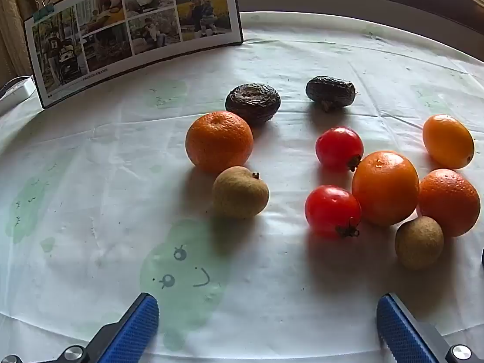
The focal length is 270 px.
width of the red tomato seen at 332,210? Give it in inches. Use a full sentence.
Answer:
The red tomato seen at 332,210 has a width of 1.0 in.
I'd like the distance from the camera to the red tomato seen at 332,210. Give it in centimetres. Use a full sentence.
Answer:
The red tomato seen at 332,210 is at a depth of 11.7 cm.
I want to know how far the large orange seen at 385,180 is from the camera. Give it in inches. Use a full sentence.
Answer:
In this image, the depth of the large orange seen at 385,180 is roughly 4.5 in.
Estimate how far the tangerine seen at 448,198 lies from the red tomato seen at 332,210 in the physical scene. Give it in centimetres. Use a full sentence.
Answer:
distance from the red tomato seen at 332,210 to the tangerine seen at 448,198 is roughly 6.2 cm
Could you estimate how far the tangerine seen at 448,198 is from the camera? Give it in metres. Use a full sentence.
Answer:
The tangerine seen at 448,198 is at a depth of 0.111 m.
